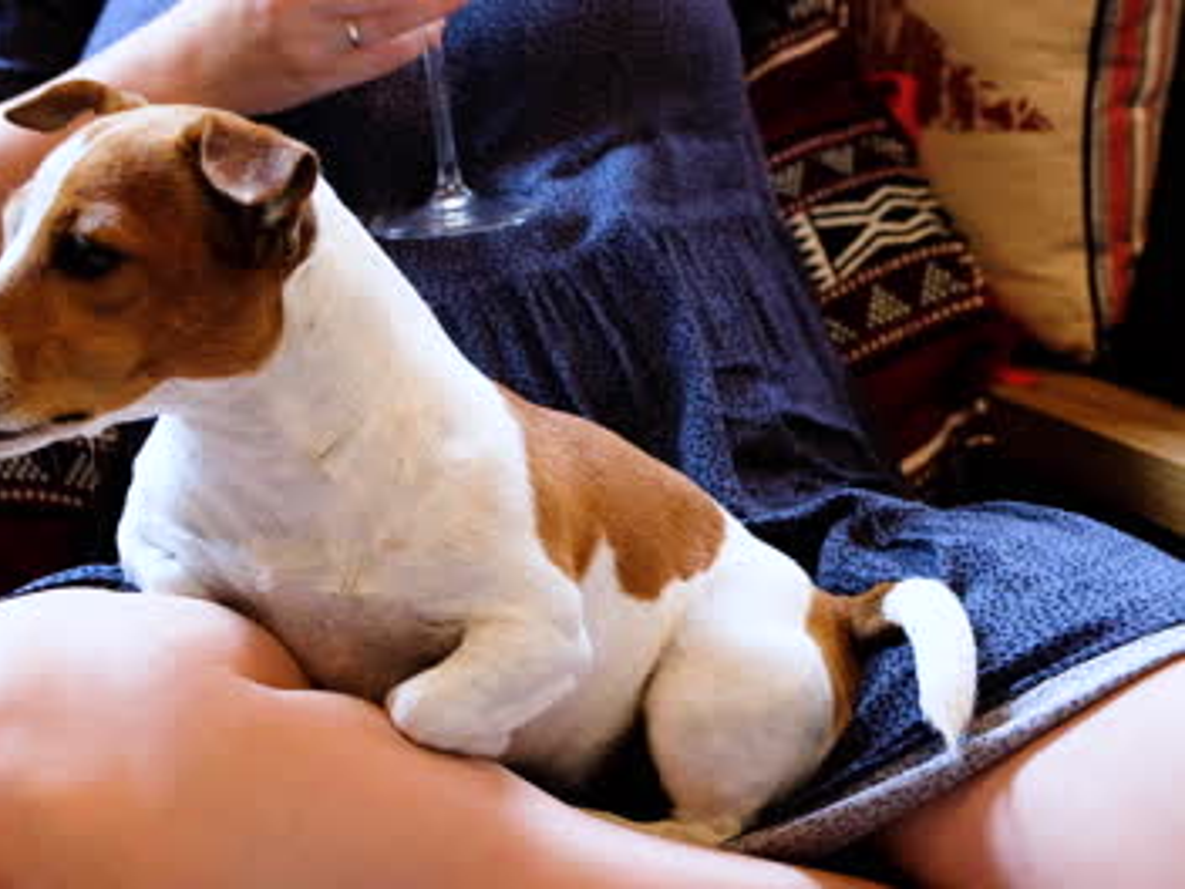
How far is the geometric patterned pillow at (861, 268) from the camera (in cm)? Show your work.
Endpoints: (767, 0), (969, 449)
True span: about 41.7 cm
Span in pixels = sqrt((969 - 767)^2 + (449 - 0)^2) = 492 px
Focal length: about 1530 px
Depth = focal length * true span / span in pixels = 1530 * 41.7 / 492 = 129.7 cm
